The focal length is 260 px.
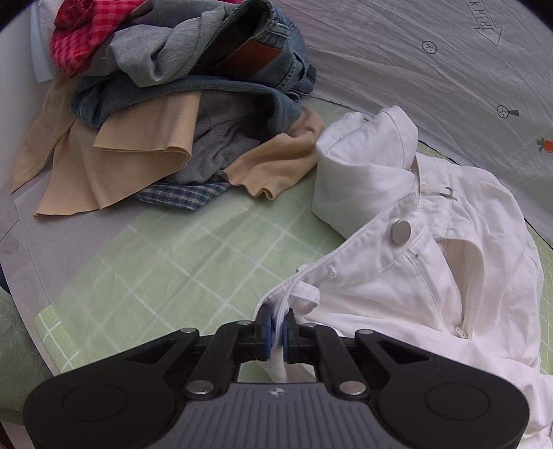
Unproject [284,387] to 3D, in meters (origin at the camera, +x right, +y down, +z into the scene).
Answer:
(0.000, 0.033, 0.065)

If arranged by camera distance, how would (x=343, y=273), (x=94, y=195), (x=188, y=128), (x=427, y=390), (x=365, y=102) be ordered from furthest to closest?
1. (x=365, y=102)
2. (x=94, y=195)
3. (x=188, y=128)
4. (x=343, y=273)
5. (x=427, y=390)

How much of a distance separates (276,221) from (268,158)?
75 mm

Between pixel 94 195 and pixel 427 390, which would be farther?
pixel 94 195

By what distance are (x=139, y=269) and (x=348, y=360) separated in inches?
8.49

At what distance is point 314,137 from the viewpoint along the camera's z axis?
307 millimetres

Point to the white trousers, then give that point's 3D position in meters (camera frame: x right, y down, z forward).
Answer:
[408, 276], at (0.085, 0.010, 0.172)

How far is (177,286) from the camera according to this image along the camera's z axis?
0.219 m

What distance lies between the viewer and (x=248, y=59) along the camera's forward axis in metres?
0.202

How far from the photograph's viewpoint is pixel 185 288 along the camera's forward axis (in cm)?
21.9

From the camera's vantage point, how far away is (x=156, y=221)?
0.831ft

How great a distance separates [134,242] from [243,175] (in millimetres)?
135

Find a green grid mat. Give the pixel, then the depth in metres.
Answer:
(180, 263), 0.232 metres

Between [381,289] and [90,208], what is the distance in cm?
32.2

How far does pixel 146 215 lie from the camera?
257mm

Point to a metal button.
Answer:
(400, 231)

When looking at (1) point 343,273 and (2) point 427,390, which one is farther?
(1) point 343,273

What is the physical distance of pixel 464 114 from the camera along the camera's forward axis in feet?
1.221

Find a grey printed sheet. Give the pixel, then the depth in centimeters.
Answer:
[432, 69], 34.2 centimeters

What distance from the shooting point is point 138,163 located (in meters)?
0.239

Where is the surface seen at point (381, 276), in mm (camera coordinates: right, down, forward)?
(65, 9, 174)
